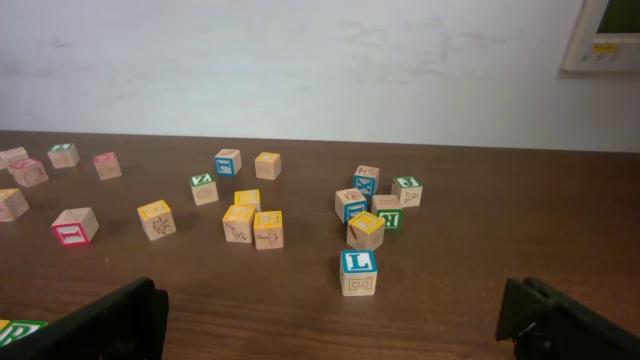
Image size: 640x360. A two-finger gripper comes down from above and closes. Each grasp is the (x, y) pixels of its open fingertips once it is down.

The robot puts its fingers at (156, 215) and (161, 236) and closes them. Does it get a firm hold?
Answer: Yes

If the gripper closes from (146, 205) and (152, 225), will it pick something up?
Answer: No

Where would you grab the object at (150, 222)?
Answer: [[134, 234], [180, 217]]

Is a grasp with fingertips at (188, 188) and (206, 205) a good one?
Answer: Yes

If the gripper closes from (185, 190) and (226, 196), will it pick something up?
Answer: Yes

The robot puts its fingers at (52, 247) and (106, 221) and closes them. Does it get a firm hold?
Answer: Yes

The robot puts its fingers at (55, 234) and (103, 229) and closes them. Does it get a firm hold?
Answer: Yes

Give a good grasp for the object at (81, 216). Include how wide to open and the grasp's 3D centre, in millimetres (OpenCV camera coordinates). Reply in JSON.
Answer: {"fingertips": [[37, 243], [117, 220]], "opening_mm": 80, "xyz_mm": [-280, 62, 379]}

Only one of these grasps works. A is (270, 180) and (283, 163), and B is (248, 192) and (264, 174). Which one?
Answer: A

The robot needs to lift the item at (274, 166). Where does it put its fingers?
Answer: [[253, 167], [284, 174]]

